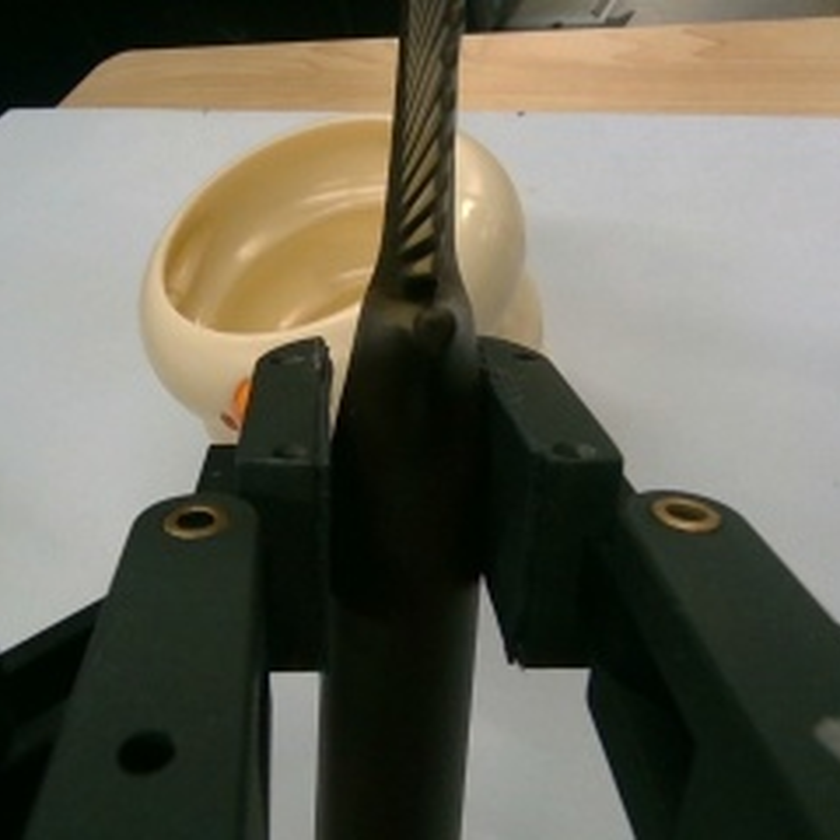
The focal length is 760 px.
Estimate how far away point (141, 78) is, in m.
0.560
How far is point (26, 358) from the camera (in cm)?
36.7
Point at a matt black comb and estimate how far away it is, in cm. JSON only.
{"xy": [411, 456], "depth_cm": 8.7}
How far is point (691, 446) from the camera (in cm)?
22.8
